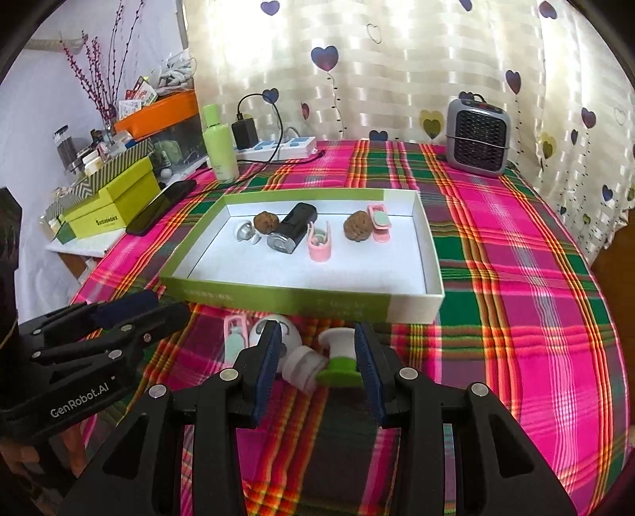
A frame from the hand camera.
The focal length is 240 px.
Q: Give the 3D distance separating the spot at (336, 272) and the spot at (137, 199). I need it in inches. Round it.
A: 18 in.
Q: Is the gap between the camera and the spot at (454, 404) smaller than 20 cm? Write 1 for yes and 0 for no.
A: 1
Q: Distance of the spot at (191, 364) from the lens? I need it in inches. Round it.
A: 7 in.
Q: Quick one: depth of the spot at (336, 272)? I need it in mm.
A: 223 mm.
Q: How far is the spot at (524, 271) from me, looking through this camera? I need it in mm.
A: 187 mm.
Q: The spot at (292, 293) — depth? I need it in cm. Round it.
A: 17 cm.
